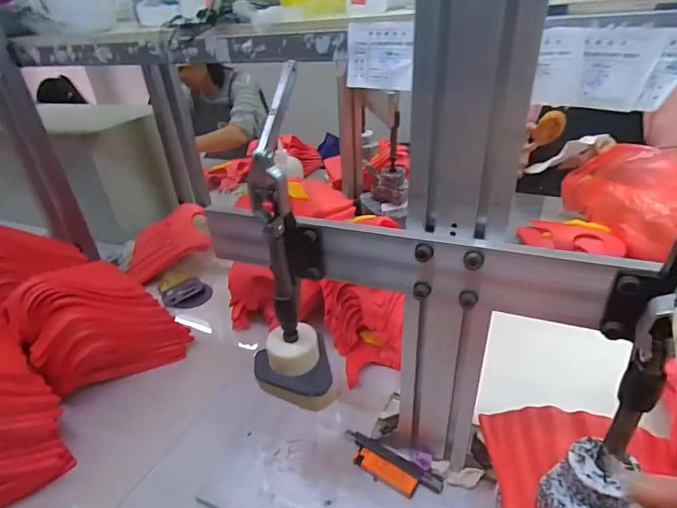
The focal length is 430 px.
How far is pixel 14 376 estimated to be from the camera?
1.819ft

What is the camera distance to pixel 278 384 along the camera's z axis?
1.423 feet

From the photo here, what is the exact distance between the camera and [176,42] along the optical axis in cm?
54.8

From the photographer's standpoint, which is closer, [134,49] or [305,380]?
[305,380]

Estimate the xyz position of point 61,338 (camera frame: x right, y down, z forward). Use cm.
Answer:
(-39.4, 12.0, 58.7)

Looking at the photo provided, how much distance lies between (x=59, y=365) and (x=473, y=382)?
0.563 meters

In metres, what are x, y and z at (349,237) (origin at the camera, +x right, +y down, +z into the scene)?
(0.010, -0.015, 0.401)

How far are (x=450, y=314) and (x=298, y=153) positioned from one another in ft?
3.683

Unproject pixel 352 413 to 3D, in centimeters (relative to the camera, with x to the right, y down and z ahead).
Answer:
(1.9, 22.6, 60.1)

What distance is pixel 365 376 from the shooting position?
0.668m

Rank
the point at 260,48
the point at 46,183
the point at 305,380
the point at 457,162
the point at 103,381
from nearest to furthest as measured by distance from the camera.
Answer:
the point at 457,162, the point at 305,380, the point at 260,48, the point at 103,381, the point at 46,183

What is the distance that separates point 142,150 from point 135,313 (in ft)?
1.995

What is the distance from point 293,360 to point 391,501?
0.216 metres

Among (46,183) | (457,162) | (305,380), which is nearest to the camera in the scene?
(457,162)

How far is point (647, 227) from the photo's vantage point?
860 millimetres

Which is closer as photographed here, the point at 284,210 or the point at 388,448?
the point at 284,210

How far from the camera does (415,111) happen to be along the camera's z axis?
0.331 m

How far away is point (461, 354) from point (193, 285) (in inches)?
24.28

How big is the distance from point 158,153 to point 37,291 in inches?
25.99

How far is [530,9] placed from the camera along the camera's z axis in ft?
0.894

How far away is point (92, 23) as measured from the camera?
689mm

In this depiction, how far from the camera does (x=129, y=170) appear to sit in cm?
107.0
